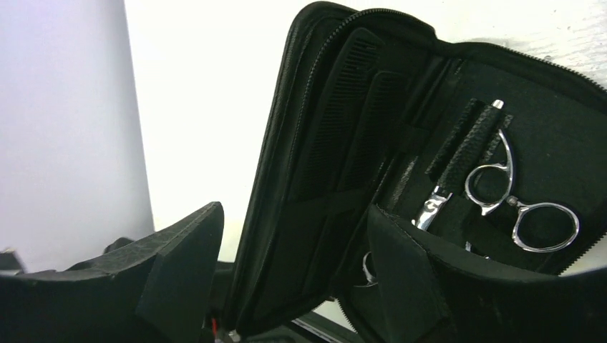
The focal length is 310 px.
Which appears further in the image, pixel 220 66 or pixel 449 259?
pixel 220 66

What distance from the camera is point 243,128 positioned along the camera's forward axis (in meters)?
0.361

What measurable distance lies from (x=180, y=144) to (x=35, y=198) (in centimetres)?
31.6

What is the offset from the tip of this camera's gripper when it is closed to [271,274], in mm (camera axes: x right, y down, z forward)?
(-15, 44, 37)

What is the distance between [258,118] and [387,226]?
0.249 m

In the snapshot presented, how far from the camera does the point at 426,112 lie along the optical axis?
196 mm

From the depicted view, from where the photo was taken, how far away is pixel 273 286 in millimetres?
195

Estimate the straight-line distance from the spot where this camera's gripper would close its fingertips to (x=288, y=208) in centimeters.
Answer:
1.7

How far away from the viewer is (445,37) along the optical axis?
188 millimetres

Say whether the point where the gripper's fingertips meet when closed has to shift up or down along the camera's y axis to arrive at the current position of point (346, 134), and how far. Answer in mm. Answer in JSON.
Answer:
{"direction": "up", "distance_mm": 38}

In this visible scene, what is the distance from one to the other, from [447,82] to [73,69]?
2.250ft

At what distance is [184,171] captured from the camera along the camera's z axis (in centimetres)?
50.2

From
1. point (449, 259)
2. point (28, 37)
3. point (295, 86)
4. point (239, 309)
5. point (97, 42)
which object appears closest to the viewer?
point (449, 259)

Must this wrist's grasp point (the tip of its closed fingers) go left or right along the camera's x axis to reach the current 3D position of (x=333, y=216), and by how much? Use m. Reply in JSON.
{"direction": "right", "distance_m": 0.023}

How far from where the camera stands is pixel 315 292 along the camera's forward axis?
0.763ft

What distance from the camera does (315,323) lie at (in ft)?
1.020

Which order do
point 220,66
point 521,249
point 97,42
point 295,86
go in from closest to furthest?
point 295,86, point 521,249, point 220,66, point 97,42

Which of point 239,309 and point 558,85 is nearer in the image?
point 558,85

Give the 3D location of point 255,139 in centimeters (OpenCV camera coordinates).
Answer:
(-5.1, -3.5, 34.8)

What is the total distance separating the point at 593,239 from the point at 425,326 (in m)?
0.126

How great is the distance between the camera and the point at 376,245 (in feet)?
0.426

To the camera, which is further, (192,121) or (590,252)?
(192,121)

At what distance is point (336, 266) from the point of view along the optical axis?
0.235 meters

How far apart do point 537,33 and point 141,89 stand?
63.4 centimetres

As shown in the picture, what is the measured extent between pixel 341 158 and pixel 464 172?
0.247 ft

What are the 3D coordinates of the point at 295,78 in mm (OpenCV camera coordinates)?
(-2, -41, 136)

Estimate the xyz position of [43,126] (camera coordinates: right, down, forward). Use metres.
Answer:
(-0.478, -0.082, 0.569)
